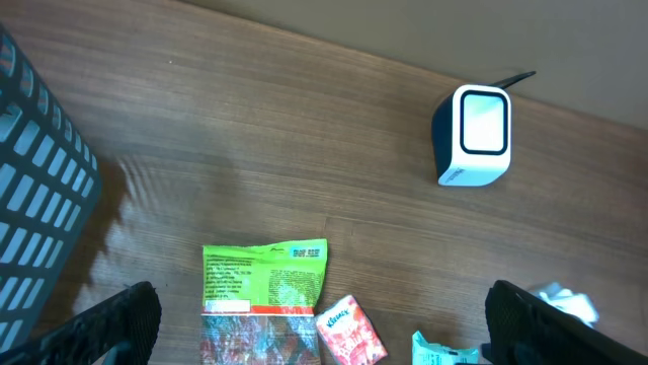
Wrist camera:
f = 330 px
Operator: Suppose you stand behind the camera facing the same way. Which shoulder, left or right, is the white barcode scanner farther from?
Robot: Left.
Operator: Which side of the white barcode scanner do I nudge, right or left, so it ends up closer to the middle of the image?
Robot: Right.
